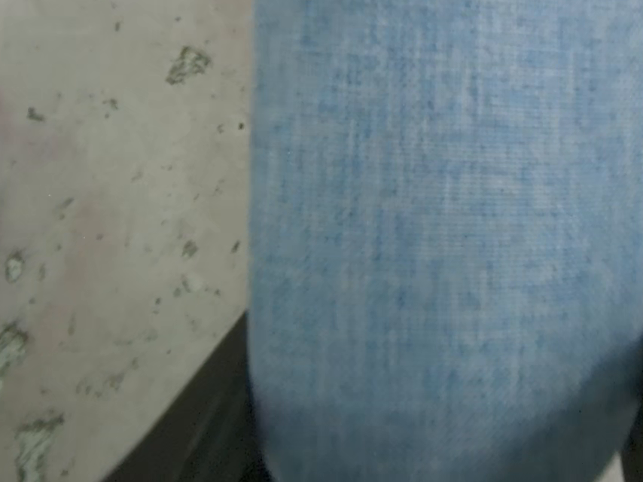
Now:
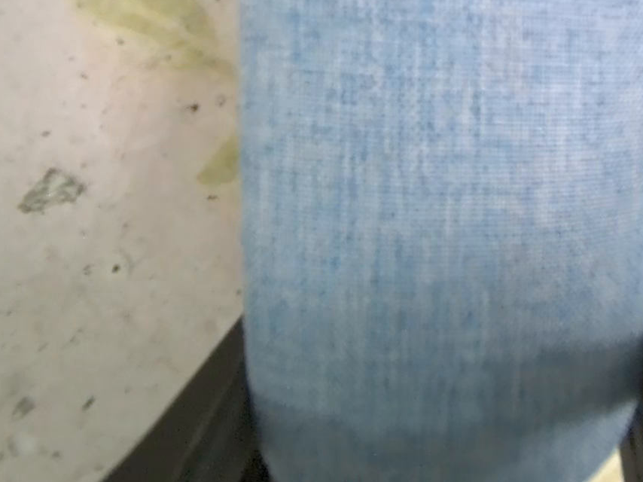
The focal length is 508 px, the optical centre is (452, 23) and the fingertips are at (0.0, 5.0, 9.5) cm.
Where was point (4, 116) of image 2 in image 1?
[149, 9]
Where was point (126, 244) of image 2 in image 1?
[245, 105]
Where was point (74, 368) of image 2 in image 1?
[221, 215]
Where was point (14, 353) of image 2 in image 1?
[178, 202]
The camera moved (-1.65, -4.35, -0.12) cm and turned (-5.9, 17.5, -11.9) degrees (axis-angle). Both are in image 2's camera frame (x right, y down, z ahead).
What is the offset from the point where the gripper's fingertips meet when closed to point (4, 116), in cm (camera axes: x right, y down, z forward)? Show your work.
In image 1: (149, 9)
Lens distortion: small
Corrected for the turn = (149, 9) rotated by (5.9, -17.5, 11.9) degrees = (-106, -157)
Shift in y = -157 - 116 = -273 px
Pixels from centre = -157 - 23 = -180 px
Depth = (focal length × move down - pixels from centre × move ahead) / shift = (508 × (-4.35) - (-180) × (-0.12)) / (-273) = (-2209.8 - 21.6) / (-273) = -2231.4 / (-273) = 8.2 cm
Right of the camera = (x - centre x) × depth / focal length = (4 - 452) × 8.2 / 508 = -7.2 cm
Down from the camera = (y - centre y) × depth / focal length = (116 - 23) × 8.2 / 508 = 1.5 cm
From the fingertips = (right, down, depth) - fingertips = (-7.2, 1.5, 8.2) - (0.0, 5.0, 9.5) = (-7.2, -3.5, -1.3) cm
Would closing now pinch that exact spot? no
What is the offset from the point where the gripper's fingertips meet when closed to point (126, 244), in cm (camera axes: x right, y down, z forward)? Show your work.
In image 1: (245, 105)
Lens distortion: small
Corrected for the turn = (245, 105) rotated by (5.9, -17.5, 11.9) degrees = (24, -8)
Shift in y = -8 - 244 = -252 px
Pixels from centre = -8 - 23 = -31 px
Depth = (focal length × move down - pixels from centre × move ahead) / shift = (508 × (-4.35) - (-31) × (-0.12)) / (-252) = (-2209.8 - 3.72) / (-252) = -2213.52 / (-252) = 8.8 cm
Right of the camera ≈ -5.6 cm
Down from the camera ≈ 3.6 cm
From the fingertips = (right, down, depth) - fingertips = (-5.6, 3.6, 8.8) - (0.0, 5.0, 9.5) = (-5.6, -1.4, -0.7) cm
Would closing now pinch that exact spot? no
